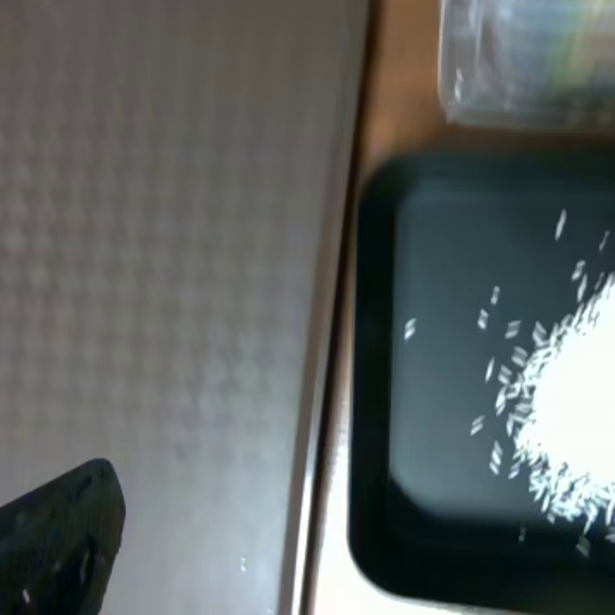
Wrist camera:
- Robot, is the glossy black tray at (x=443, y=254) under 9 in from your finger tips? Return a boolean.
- true
